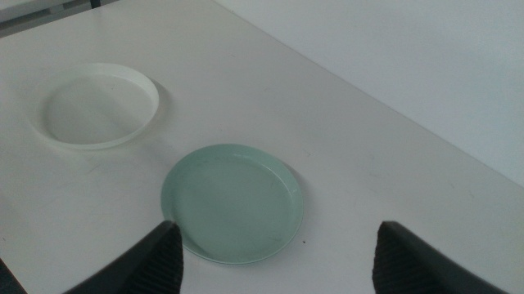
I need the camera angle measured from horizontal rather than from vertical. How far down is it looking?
49 deg.
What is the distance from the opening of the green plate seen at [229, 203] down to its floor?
1.3 cm.
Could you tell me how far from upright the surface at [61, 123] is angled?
90 deg.
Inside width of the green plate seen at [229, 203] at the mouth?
17.3 cm.
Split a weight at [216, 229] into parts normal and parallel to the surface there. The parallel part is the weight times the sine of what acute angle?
1 deg.
